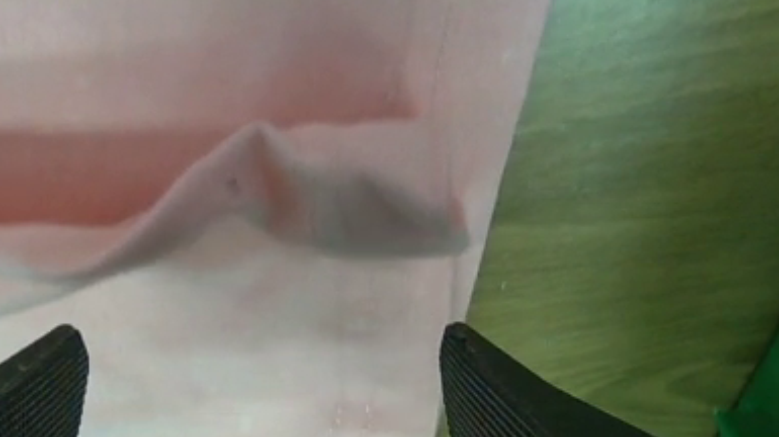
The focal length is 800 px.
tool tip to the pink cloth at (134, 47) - 2 in
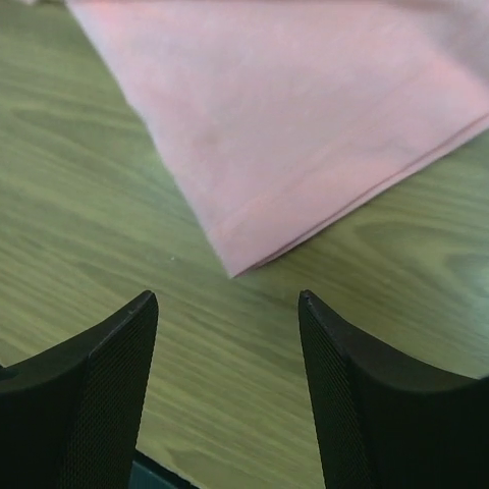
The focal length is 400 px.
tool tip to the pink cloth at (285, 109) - 3 in
